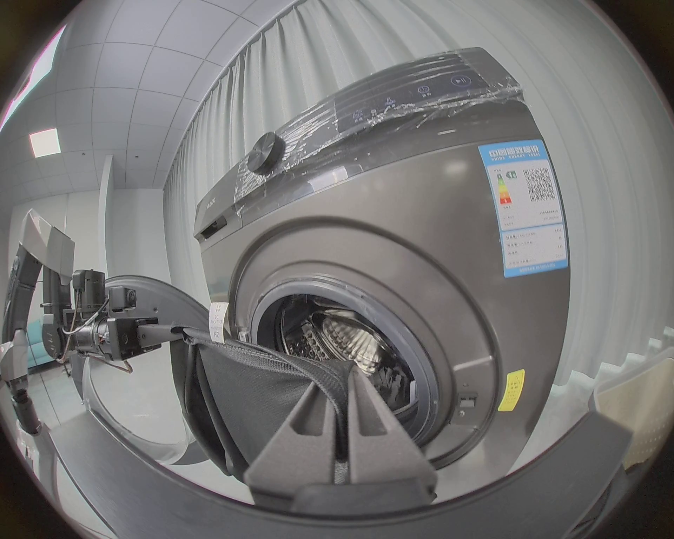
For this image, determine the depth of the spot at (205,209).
roughly 32.5 cm
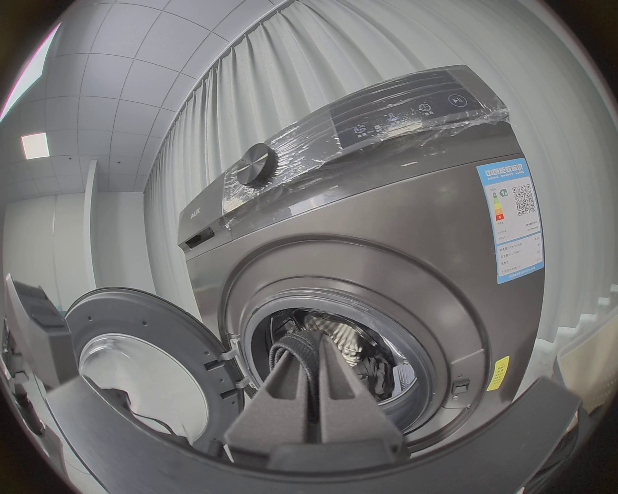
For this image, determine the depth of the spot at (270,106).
roughly 80.9 cm
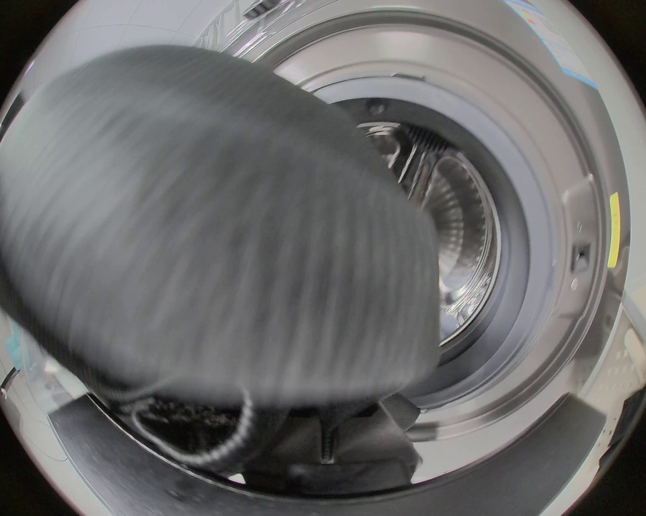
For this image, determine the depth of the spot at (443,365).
roughly 15.4 cm
